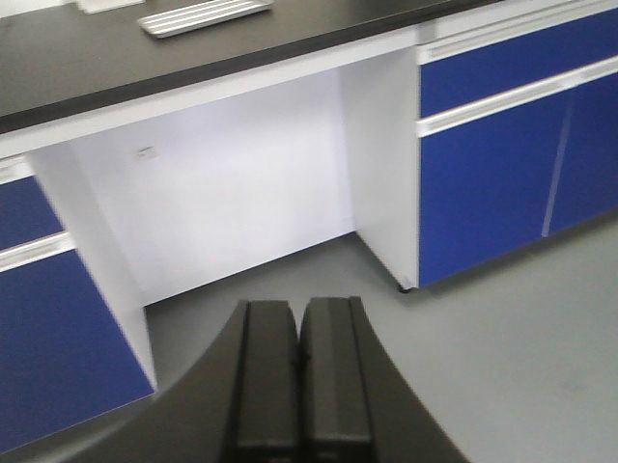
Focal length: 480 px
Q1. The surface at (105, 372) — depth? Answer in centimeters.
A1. about 95.7 cm

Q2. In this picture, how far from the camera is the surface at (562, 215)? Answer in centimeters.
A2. about 125.0 cm

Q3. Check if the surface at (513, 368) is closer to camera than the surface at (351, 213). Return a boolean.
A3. true

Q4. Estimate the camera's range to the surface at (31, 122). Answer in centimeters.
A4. about 65.0 cm

